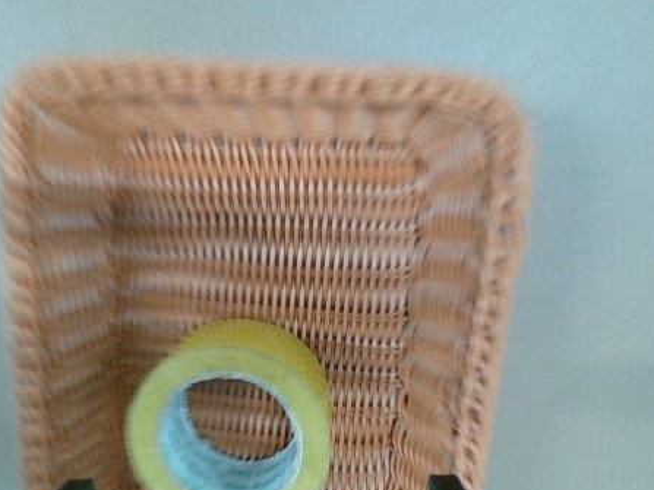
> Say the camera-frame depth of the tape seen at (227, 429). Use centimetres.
34.6 cm
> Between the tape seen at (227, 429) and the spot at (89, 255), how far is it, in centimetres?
13.5 cm
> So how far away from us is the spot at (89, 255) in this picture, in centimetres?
30.9 cm
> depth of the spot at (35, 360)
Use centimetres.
28.4 cm
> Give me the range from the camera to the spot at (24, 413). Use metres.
0.287 m
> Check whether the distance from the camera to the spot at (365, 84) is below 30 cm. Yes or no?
yes
